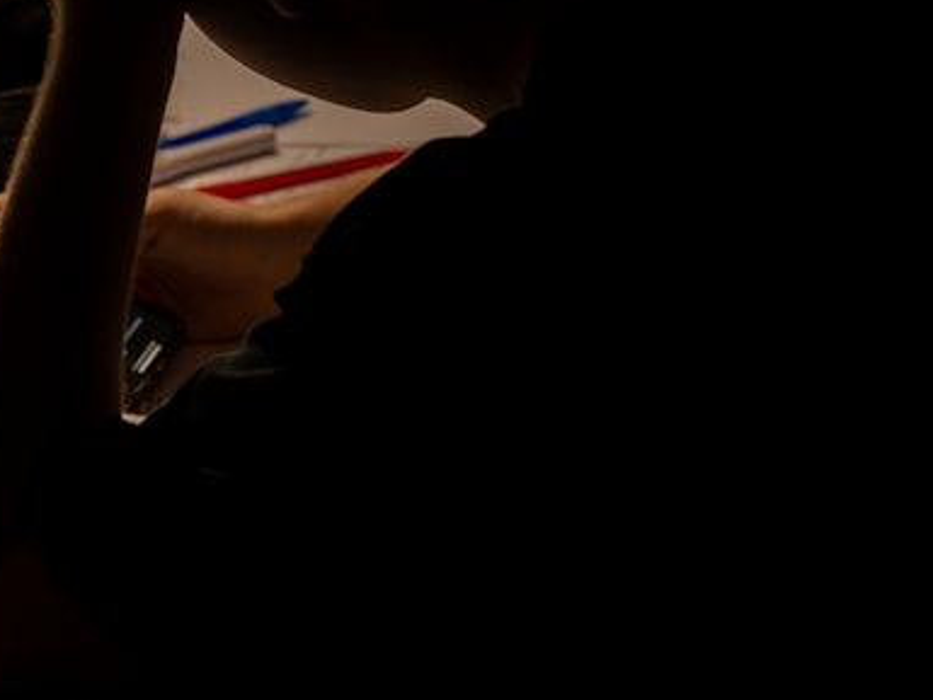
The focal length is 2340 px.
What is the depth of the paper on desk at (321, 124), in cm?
162.9
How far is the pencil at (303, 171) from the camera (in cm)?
152.5
